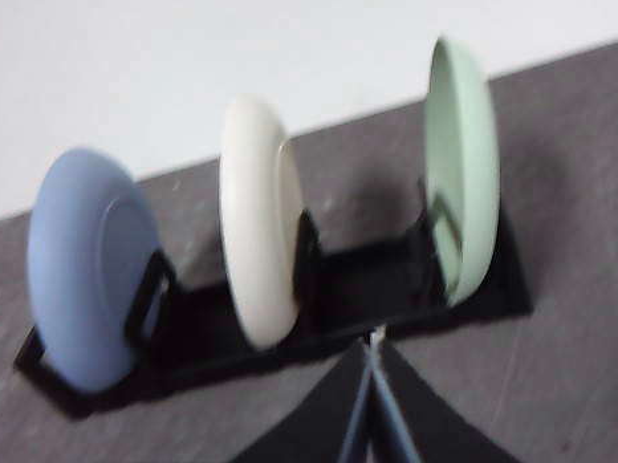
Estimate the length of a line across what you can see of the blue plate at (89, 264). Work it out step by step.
Real size ≈ 17.6 cm
Opposite edges: (63, 380), (113, 161)
Apparent size = √((113 - 63)² + (380 - 161)²) = 225 px
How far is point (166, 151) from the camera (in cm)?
82.0
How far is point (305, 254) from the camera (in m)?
0.483
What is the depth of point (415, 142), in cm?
70.0
